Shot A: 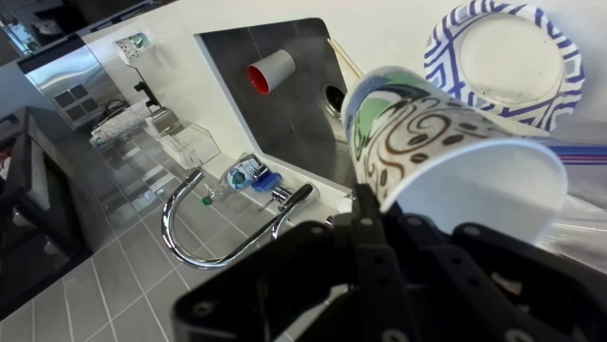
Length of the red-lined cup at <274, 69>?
Approximately 5.3 inches.

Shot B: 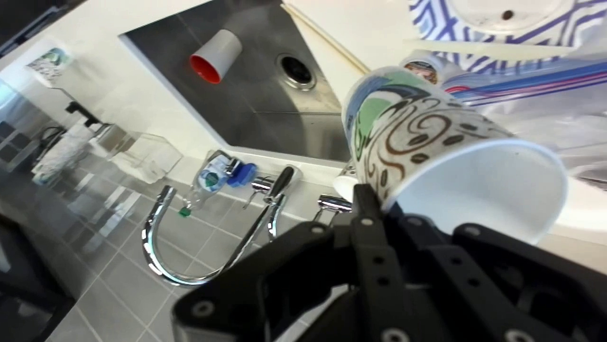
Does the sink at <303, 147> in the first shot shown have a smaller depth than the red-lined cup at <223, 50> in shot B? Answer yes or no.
No.

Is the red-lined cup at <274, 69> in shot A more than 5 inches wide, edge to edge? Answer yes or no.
No.

